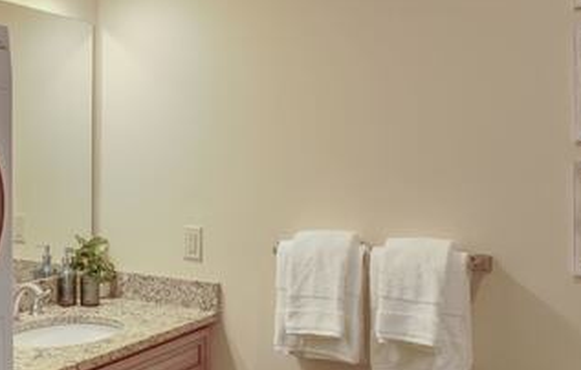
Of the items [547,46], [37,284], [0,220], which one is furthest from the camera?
[37,284]

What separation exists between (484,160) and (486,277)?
0.35 m

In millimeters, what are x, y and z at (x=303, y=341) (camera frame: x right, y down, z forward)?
(35, 509, 2185)

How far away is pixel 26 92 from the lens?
2.33 metres

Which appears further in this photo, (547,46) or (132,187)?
(132,187)

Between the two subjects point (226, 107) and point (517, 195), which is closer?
point (517, 195)

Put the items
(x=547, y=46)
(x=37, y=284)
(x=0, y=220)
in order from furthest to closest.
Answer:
(x=37, y=284) > (x=547, y=46) > (x=0, y=220)

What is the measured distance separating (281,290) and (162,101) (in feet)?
2.88

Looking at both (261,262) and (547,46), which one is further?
(261,262)

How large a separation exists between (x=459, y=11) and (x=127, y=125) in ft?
4.28

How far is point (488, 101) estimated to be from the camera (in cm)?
207

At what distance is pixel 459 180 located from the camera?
2106 mm

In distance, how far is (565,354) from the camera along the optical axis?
2.01 meters

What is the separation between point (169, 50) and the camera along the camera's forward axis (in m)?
2.51

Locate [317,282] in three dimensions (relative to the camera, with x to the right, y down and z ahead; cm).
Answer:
(8, 31, 214)

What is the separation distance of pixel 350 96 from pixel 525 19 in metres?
0.56

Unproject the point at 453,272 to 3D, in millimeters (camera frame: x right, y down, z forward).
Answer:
(466, 252, 2006)

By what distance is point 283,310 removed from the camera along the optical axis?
7.23 feet

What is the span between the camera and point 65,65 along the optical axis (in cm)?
250

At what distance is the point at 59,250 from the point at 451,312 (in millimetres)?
1457

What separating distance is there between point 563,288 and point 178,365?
4.07 feet

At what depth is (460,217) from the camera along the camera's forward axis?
6.91 ft

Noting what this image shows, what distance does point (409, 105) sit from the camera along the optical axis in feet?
7.09
